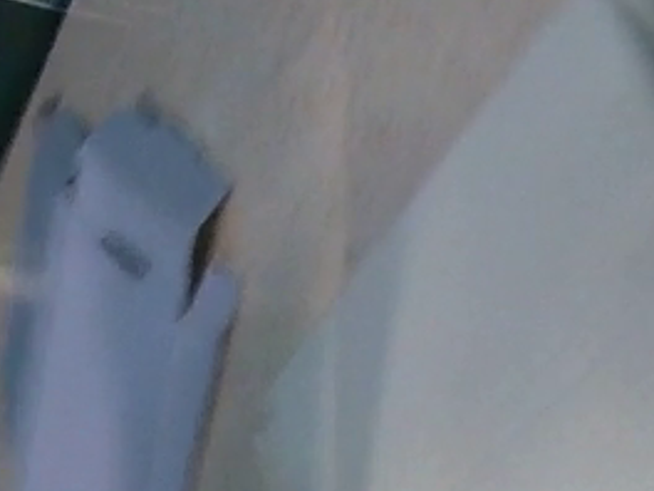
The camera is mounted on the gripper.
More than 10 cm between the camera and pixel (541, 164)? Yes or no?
yes
